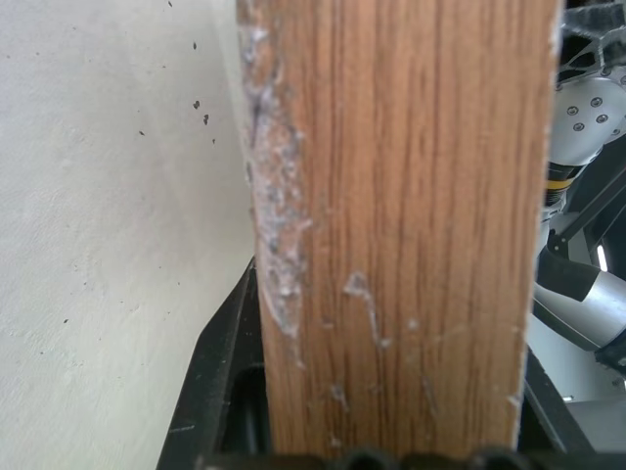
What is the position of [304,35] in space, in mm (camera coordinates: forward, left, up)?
(53, 1, 28)

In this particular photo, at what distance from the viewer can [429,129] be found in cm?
5.6

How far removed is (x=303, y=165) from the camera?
5.9 cm

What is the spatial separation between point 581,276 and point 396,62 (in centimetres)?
34.5

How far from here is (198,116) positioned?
0.166 meters

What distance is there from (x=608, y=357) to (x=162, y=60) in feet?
1.248

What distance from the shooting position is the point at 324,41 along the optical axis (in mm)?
53

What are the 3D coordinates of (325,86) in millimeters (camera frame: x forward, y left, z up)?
(55, -2, 22)

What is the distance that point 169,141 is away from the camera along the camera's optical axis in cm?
14.8

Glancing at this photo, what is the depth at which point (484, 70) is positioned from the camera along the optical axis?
5.2cm

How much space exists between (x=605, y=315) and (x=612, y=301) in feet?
0.043

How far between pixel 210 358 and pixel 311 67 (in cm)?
5.0

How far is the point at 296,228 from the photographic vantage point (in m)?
0.061

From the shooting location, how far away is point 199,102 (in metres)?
0.167

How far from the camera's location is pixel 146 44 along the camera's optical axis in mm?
140

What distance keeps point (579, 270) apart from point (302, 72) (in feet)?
1.161

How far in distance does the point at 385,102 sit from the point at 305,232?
0.023 m

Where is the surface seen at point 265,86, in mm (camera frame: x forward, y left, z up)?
(56, 7, 22)
